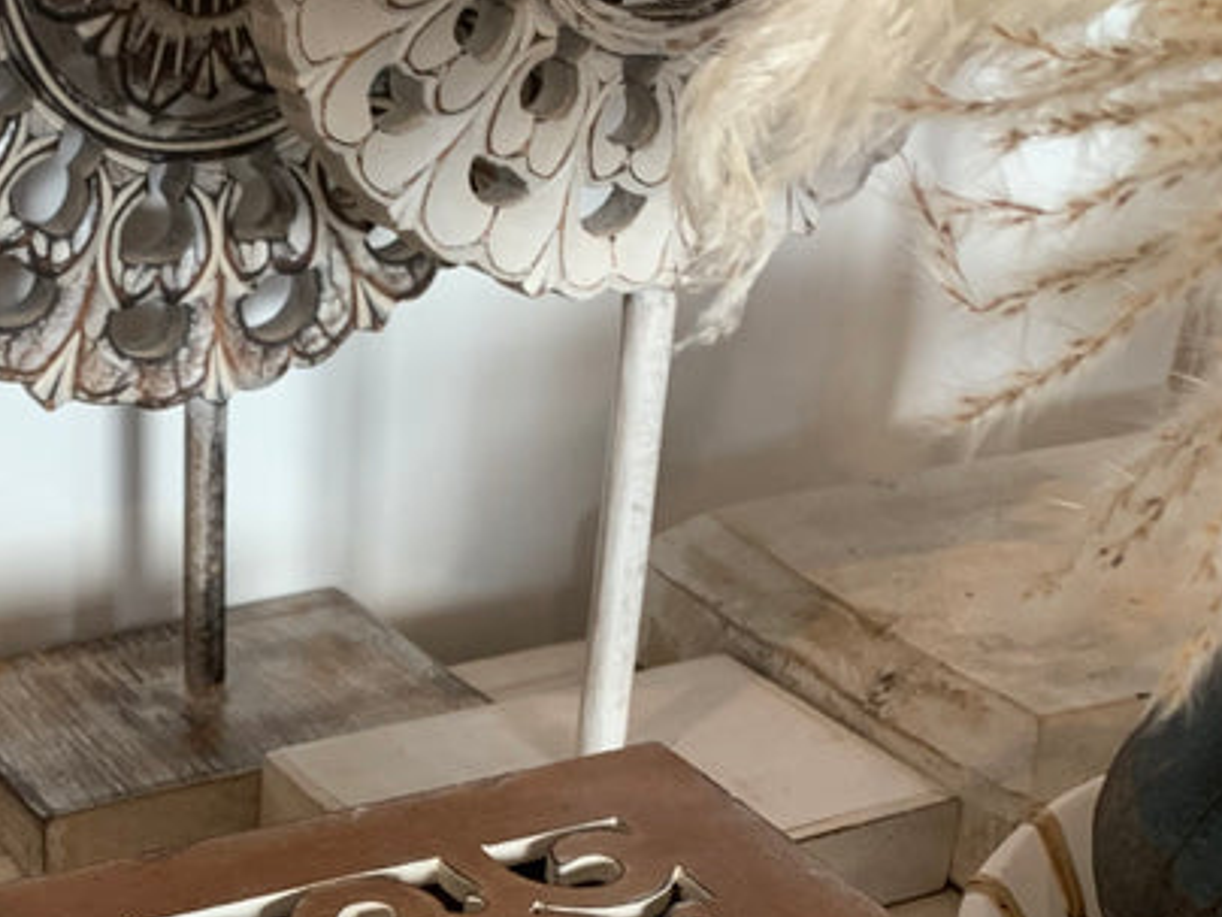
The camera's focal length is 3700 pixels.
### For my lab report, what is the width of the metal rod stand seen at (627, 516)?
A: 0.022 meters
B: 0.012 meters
B: 0.012 meters

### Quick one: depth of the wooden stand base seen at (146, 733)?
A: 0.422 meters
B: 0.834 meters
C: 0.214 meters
B: 0.834 meters

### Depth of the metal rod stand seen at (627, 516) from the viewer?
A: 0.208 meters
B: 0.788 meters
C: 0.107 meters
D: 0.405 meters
B: 0.788 meters

